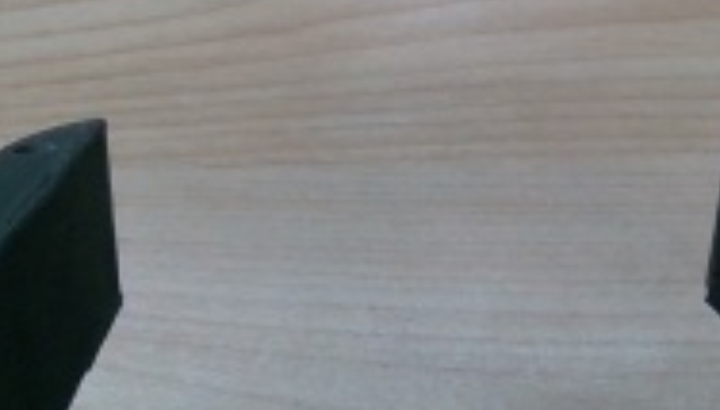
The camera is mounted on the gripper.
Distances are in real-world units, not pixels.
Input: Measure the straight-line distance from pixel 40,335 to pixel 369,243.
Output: About 77 millimetres
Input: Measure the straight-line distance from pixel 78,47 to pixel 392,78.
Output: About 66 millimetres
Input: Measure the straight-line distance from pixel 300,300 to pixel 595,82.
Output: About 71 millimetres
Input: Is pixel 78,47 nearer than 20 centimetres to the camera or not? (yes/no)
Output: Yes
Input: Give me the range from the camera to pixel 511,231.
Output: About 147 millimetres
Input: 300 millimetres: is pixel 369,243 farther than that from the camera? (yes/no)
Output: No
